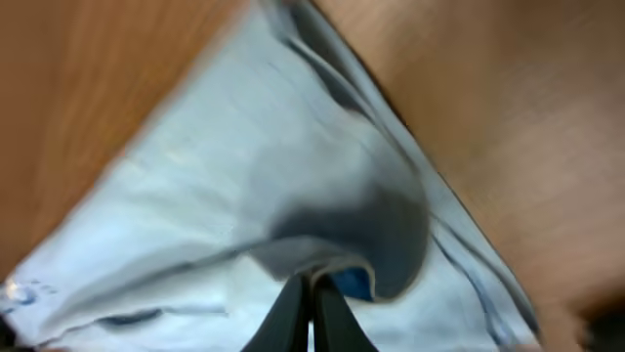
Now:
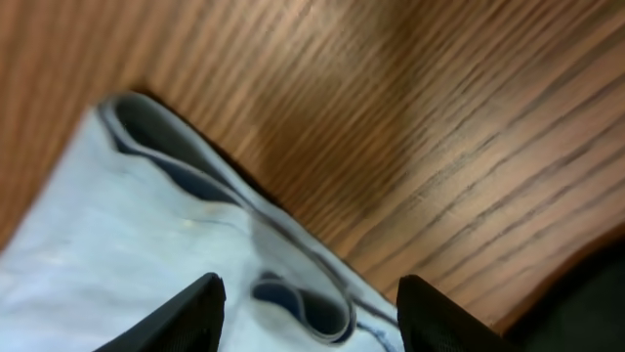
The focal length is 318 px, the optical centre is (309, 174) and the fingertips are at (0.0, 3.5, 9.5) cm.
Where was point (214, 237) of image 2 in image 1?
[339, 149]
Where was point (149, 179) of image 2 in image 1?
[299, 79]
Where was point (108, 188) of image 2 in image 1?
[257, 87]
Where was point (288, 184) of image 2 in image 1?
[413, 95]
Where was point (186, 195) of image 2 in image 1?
[327, 97]
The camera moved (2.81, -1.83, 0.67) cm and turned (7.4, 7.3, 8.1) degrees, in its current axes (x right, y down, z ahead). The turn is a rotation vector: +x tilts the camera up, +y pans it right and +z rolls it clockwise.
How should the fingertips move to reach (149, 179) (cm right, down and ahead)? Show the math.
Same point in image 1: (299, 79)
Lens distortion: small
Corrected for the turn = (299, 79) rotated by (-7.4, -7.3, -8.1) degrees = (249, 126)
Disparity in x = 249 - 149 = 100 px
Pixels from centre = 249 - 309 = -60 px
Depth = (focal length × move right - pixels from centre × move ahead) / disparity = (318 × 2.81 - (-60) × 0.67) / 100 = (893.58 - (-40.2)) / 100 = 933.78 / 100 = 9.3 cm
Right of the camera = (x - centre x) × depth / focal length = (149 - 309) × 9.3 / 318 = -4.7 cm
Down from the camera = (y - centre y) × depth / focal length = (179 - 174) × 9.3 / 318 = 0.1 cm
From the fingertips = (right, down, depth) - fingertips = (-4.7, 0.1, 9.3) - (0.0, 3.5, 9.5) = (-4.7, -3.4, -0.2) cm
Between the fingers? no
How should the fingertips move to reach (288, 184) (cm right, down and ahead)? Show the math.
Same point in image 1: (413, 95)
Lens distortion: small
Corrected for the turn = (413, 95) rotated by (-7.4, -7.3, -8.1) degrees = (359, 129)
Disparity in x = 359 - 288 = 71 px
Pixels from centre = 359 - 309 = 50 px
Depth = (focal length × move right - pixels from centre × move ahead) / disparity = (318 × 2.81 - 50 × 0.67) / 71 = (893.58 - 33.5) / 71 = 860.08 / 71 = 12.1 cm
Right of the camera = (x - centre x) × depth / focal length = (288 - 309) × 12.1 / 318 = -0.8 cm
Down from the camera = (y - centre y) × depth / focal length = (184 - 174) × 12.1 / 318 = 0.4 cm
From the fingertips = (right, down, depth) - fingertips = (-0.8, 0.4, 12.1) - (0.0, 3.5, 9.5) = (-0.8, -3.1, 2.6) cm
Between the fingers? no
